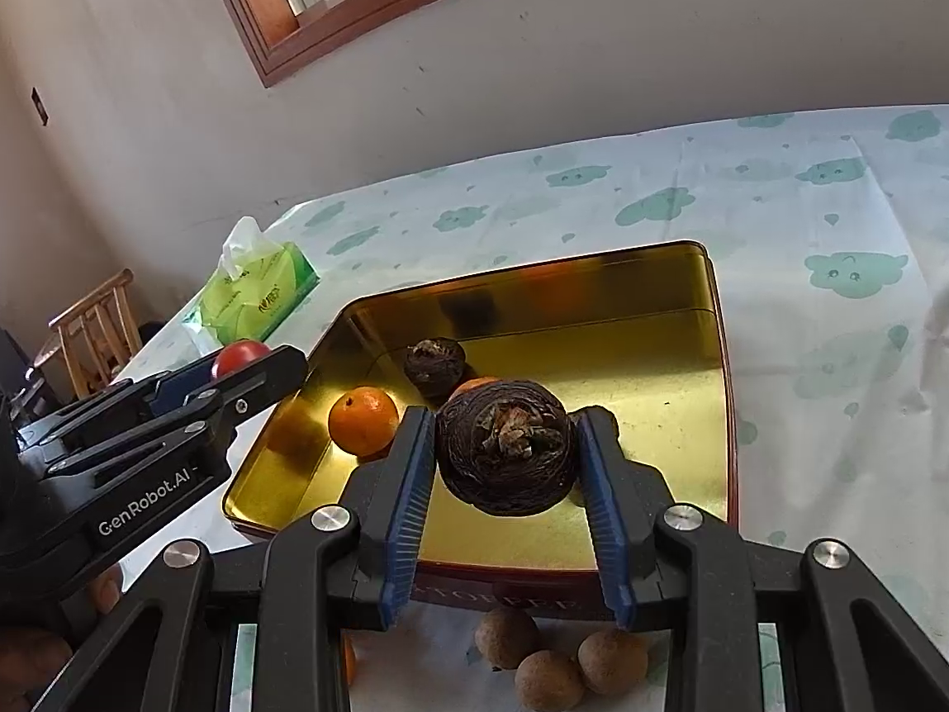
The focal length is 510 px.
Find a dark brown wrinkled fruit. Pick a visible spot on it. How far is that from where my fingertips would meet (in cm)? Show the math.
Where the fingertips would meet: at (510, 432), depth ≈ 12.9 cm
Dark brown wrinkled fruit: at (506, 452), depth ≈ 11.0 cm
Forward = object depth − fingertip depth = 11.0 − 12.9 = -1.9 cm
Right of the fingertips ≈ -0.1 cm
Down from the fingertips ≈ -0.1 cm
Total distance = √(forward² + right² + down²) = √((-1.9)² + (-0.1)² + (-0.1)²) = 1.9 cm
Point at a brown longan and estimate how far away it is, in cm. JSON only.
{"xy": [548, 683], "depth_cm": 13.4}
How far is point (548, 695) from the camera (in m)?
0.132
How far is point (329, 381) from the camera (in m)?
0.311
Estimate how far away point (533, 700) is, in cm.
13.3
